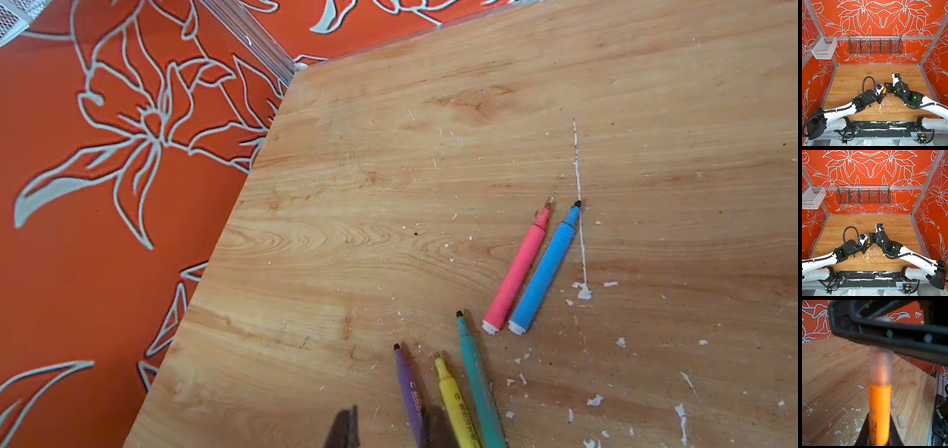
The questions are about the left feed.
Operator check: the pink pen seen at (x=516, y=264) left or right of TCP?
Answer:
right
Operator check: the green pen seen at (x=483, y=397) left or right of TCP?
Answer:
right
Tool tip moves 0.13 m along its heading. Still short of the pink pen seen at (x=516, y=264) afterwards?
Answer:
yep
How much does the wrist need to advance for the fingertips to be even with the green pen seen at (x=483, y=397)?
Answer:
6.9 in
